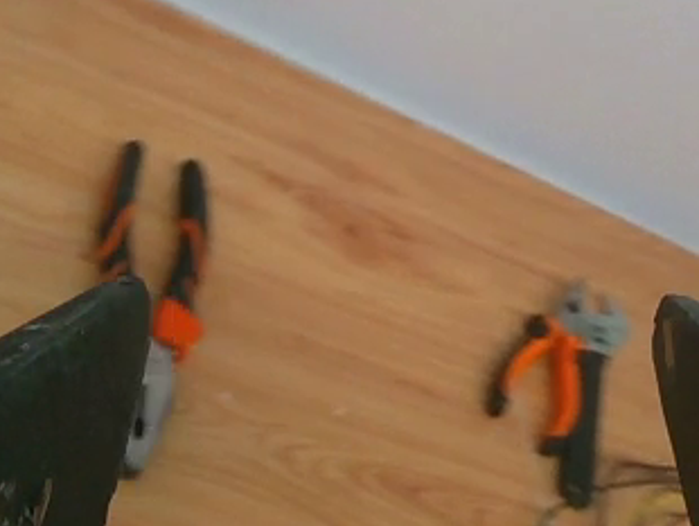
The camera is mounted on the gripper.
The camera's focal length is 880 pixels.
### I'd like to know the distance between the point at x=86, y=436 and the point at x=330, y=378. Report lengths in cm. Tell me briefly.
roughly 36.6 centimeters

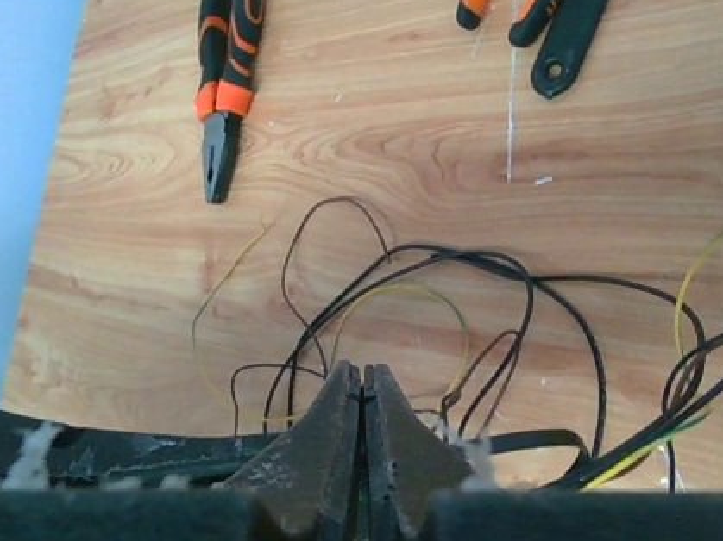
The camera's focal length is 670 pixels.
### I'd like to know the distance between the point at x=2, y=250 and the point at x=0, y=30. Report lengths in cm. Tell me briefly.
roughly 23.3 centimeters

